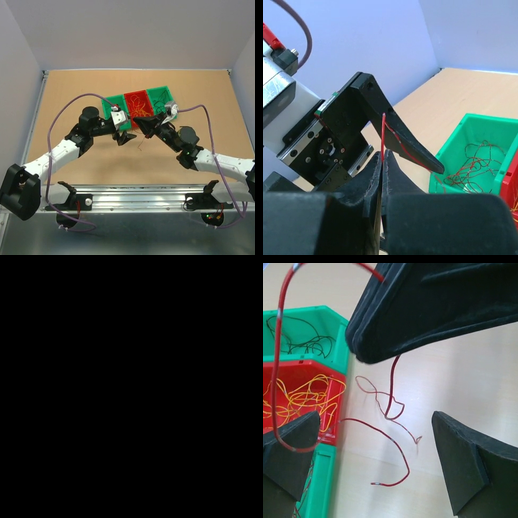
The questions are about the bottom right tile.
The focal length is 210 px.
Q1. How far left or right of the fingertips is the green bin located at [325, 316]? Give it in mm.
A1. It comes to 101 millimetres left.

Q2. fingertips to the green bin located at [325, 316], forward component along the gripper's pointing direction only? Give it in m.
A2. 0.274 metres more.

